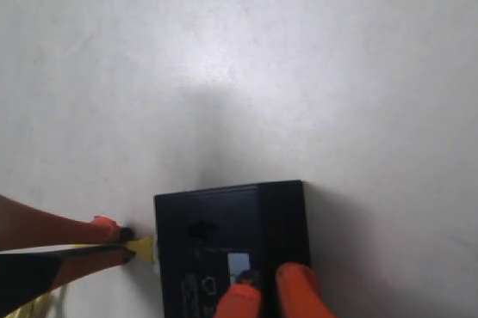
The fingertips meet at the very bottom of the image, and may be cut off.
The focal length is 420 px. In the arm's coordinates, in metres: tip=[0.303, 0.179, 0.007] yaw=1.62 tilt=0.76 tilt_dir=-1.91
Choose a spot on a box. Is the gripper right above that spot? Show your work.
Box: at (207, 245)
Where the gripper would land: (319, 287)
Offset right in the picture ≈ -0.020 m
Offset up in the picture ≈ 0.015 m
Picture right, in the arm's axes = (cos(yaw), sin(yaw)) = (cos(1.62), sin(1.62)) = (-0.049, 0.999)
Picture up, in the arm's axes = (-sin(yaw), cos(yaw)) = (-0.999, -0.049)
Move = offset right * picture right + offset up * picture up = -0.020 * (-0.049, 0.999) + 0.015 * (-0.999, -0.049) = (-0.014, -0.021) m
Goal = tip + move = (0.303, 0.179) + (-0.014, -0.021) = (0.289, 0.158) m
Distance to move = sqrt((-0.014)^2 + (-0.021)^2) = 0.025 m
Lined up (within 0.02 m)? 0.025 >= 0.02, so no
